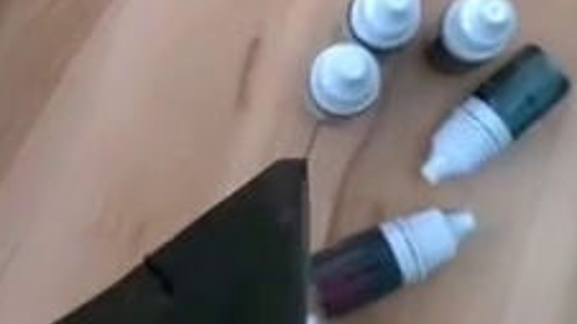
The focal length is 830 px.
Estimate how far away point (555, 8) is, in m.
0.255
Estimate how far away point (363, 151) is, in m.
0.240
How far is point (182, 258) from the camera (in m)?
0.075
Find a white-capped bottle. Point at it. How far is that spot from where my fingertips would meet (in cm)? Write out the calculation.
Where the fingertips would meet: at (461, 201), depth ≈ 11.0 cm
White-capped bottle: at (471, 39), depth ≈ 21.0 cm
Ahead = object depth - fingertip depth = 21.0 - 11.0 = 10.0 cm
Right of the fingertips ≈ 1.2 cm
Down from the fingertips ≈ -2.3 cm
Total distance = sqrt(ahead^2 + right^2 + down^2) = sqrt(10.0^2 + 1.2^2 + (-2.3)^2) = 10.3 cm
